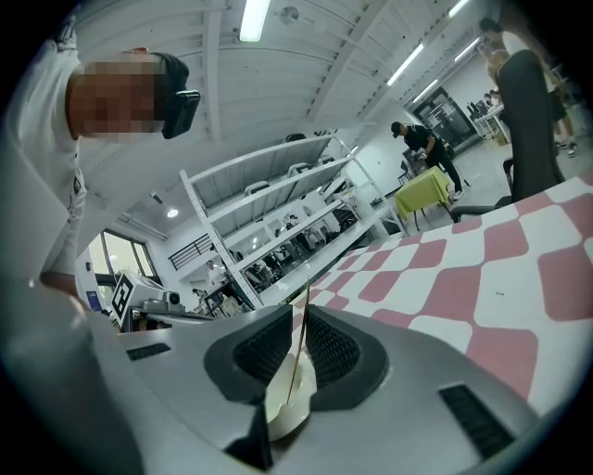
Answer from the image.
Question: Q: distance between the surface at column 303, row 211 and the surface at column 182, row 275?
Answer: 6.77 m

Question: I'd like the distance from the camera to the surface at column 372, row 247.
Answer: 0.43 m

Question: Quick check: how far is the surface at column 247, row 164 from the surface at column 211, row 159?
Answer: 0.99 m

Question: How much distance separates the camera from the surface at column 211, row 159?
Answer: 1.73 m

